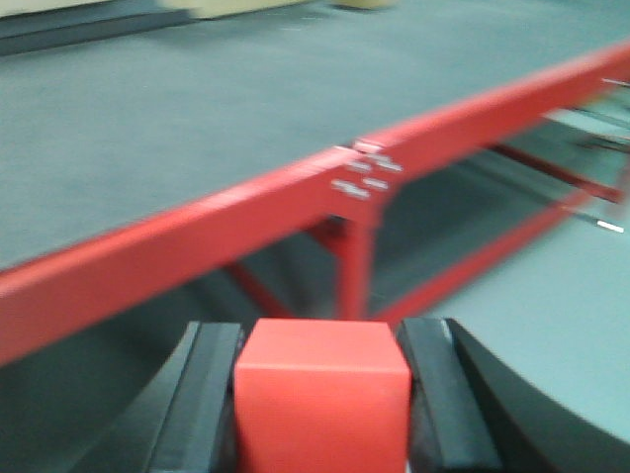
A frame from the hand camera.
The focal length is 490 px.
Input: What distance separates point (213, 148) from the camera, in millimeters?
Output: 753 mm.
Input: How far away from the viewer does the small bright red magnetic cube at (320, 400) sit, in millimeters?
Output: 94 mm.
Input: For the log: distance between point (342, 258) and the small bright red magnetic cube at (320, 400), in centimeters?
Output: 79.6 cm.
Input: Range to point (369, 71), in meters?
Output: 1.035 m.
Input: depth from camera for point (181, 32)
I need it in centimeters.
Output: 131.1 cm.
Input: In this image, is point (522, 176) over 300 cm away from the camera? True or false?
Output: False.
